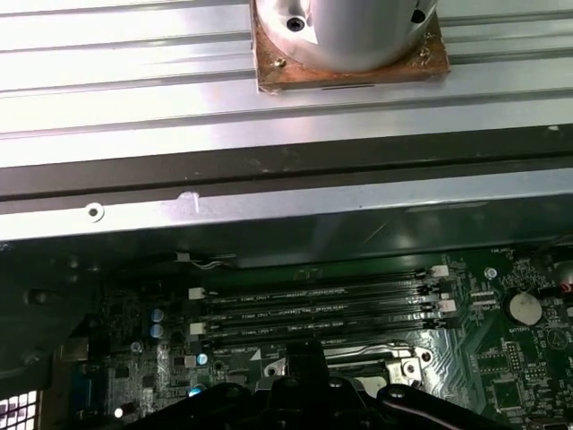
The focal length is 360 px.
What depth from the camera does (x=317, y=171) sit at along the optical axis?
0.286 feet

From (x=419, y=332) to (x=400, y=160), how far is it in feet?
0.544

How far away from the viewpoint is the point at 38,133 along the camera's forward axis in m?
0.279

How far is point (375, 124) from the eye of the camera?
0.281 meters

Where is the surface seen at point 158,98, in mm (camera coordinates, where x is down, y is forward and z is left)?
(-98, 288, 102)

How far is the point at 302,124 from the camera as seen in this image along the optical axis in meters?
0.281

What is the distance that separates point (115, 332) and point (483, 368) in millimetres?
227

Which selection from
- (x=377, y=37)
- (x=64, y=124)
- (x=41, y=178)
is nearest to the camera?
(x=41, y=178)

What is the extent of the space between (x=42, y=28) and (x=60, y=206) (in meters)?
0.315

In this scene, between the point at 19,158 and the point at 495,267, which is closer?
the point at 495,267

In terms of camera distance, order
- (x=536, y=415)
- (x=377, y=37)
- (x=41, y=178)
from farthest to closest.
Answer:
(x=377, y=37), (x=536, y=415), (x=41, y=178)

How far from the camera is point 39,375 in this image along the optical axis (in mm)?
178

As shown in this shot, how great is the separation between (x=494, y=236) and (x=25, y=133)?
1.131ft

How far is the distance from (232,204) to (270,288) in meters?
0.148

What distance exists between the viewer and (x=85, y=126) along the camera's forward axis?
28.0 cm

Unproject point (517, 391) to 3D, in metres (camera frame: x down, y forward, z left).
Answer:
(0.104, 0.212, -0.141)

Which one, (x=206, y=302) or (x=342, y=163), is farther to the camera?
(x=206, y=302)

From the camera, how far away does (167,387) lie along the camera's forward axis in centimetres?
21.1

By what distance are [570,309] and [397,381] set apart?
128mm

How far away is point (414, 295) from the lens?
0.222m

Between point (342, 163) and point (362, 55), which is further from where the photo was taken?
point (362, 55)

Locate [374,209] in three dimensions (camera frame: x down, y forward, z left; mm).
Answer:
(-2, 86, -22)

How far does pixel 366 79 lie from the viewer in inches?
11.32
